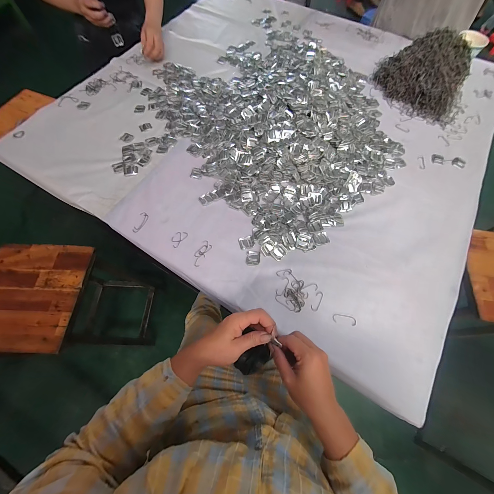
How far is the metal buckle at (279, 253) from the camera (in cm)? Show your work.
Edges: (273, 257), (284, 246)
True span ≈ 3.6 cm
Apparent span = √((284 − 273)² + (257 − 246)²) = 16 px
Focal length ≈ 220 px
Depth = focal length × true span / apparent span = 220 × 3.6 / 16 = 49.5 cm
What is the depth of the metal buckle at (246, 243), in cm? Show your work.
Edges: (239, 245), (254, 241)
True span ≈ 3.6 cm
Apparent span = √((254 − 239)² + (245 − 241)²) = 16 px
Depth = focal length × true span / apparent span = 220 × 3.6 / 16 = 49.5 cm
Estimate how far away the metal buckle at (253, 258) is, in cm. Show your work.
Edges: (253, 251), (253, 265)
True span ≈ 3.3 cm
Apparent span = 265 − 251 = 14 px
Depth = focal length × true span / apparent span = 220 × 3.3 / 14 = 51.9 cm
